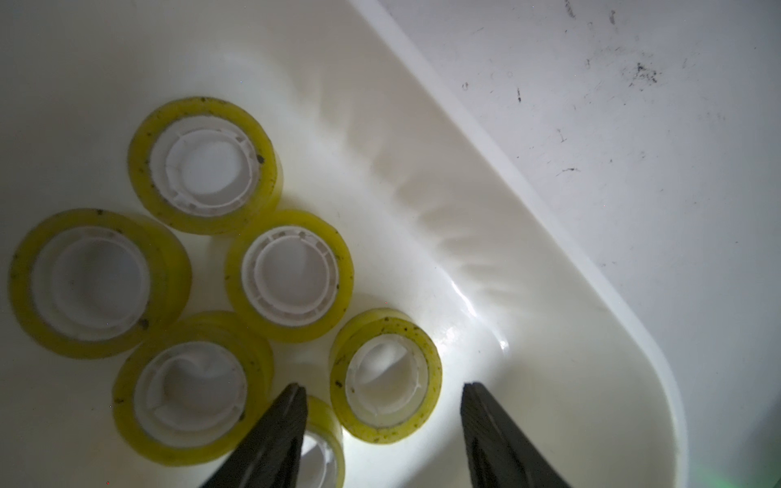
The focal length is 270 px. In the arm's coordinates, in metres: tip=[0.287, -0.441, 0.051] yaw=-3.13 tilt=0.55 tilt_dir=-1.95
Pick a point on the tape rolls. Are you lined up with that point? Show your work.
Tape rolls: at (289, 277)
Going straight down, the gripper lands at: (371, 360)
Gap right in the picture ~ -0.036 m
Gap up in the picture ~ 0.036 m
Picture right, in the arm's axes = (cos(yaw), sin(yaw)) = (cos(-3.13), sin(-3.13)) = (-1.000, -0.012)
Picture up, in the arm's axes = (-sin(yaw), cos(yaw)) = (0.012, -1.000)
Move = gap right * picture right + gap up * picture up = -0.036 * (-1.000, -0.012) + 0.036 * (0.012, -1.000) = (0.036, -0.036) m
Goal = tip + move = (0.287, -0.441) + (0.036, -0.036) = (0.323, -0.477) m
Length of the move = sqrt(0.036**2 + (-0.036)**2) = 0.051 m
Lined up (within 0.02 m)? 0.051 >= 0.02, so no
